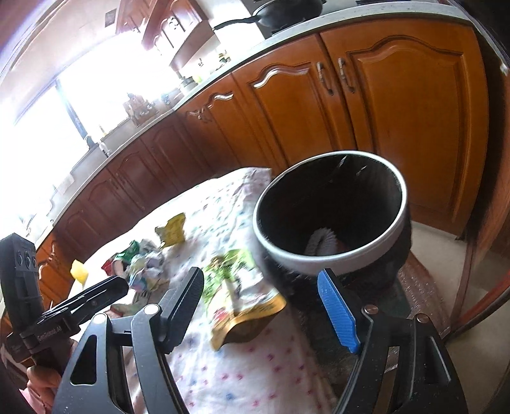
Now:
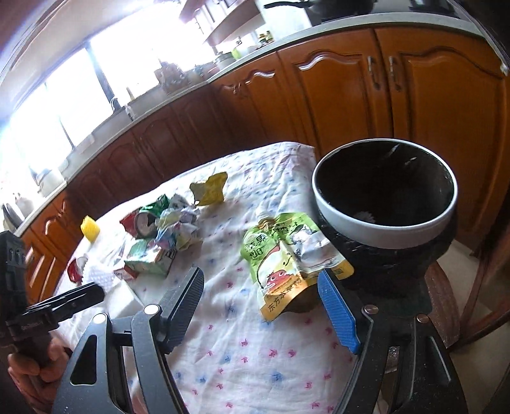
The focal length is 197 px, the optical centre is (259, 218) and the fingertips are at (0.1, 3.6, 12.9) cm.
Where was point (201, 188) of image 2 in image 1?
[164, 231]
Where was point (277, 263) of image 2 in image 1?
[221, 301]
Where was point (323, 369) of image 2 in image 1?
[268, 390]
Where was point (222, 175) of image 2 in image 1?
[179, 217]
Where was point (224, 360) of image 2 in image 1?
[192, 383]
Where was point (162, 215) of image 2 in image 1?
[132, 262]
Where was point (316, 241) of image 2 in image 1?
[253, 278]
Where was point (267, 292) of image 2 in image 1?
[213, 327]
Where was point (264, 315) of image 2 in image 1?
[213, 346]
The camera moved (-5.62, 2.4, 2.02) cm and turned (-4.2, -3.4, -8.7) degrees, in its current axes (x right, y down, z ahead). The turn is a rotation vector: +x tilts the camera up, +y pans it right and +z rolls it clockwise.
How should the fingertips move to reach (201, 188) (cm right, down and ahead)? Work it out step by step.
In image 1: (164, 231)
Lens distortion: too large to triangulate
Depth ≈ 31.0 cm
Right of the camera ≈ -9.4 cm
Down from the camera ≈ -4.9 cm
From the fingertips = (right, down, depth) - fingertips = (-9.4, -4.9, 31.0) - (0.1, 3.6, 12.9) = (-9.5, -8.5, 18.1) cm
Between the fingers? no
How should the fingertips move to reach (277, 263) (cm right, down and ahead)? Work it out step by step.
In image 1: (221, 301)
Lens distortion: too large to triangulate
Depth ≈ 17.5 cm
Right of the camera = (x - centre x) · depth / focal length = (277 - 259) · 17.5 / 197 = 1.6 cm
Down from the camera = (y - centre y) · depth / focal length = (263 - 218) · 17.5 / 197 = 4.0 cm
From the fingertips = (right, down, depth) - fingertips = (1.6, 4.0, 17.5) - (0.1, 3.6, 12.9) = (1.5, 0.4, 4.6) cm
Between the fingers? no
